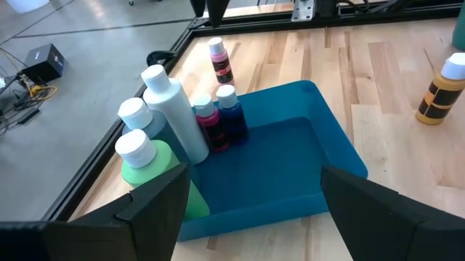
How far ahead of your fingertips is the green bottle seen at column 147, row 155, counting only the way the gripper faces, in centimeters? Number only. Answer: 8.8
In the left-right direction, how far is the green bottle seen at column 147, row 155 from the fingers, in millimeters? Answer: 86 to the left
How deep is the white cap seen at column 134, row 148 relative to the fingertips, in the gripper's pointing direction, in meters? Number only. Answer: 0.079
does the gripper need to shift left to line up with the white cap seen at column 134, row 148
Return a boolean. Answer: True
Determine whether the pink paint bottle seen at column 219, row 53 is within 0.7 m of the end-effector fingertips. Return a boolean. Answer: True
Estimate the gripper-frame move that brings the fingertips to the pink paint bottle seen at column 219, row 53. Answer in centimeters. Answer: 4.1 to the left, 4.5 up, 36.7 forward
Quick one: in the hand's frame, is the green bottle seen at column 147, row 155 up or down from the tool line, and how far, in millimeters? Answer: 33 down
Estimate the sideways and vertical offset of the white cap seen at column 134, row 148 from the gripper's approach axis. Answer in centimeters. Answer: 9.2 to the left, 2.2 down
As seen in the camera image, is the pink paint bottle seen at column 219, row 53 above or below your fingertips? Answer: Above
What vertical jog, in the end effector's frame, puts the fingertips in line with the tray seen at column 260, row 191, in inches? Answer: 5.1 down
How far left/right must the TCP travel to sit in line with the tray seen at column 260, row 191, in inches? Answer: 1.0 to the right
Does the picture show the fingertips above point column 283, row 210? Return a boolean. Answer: True
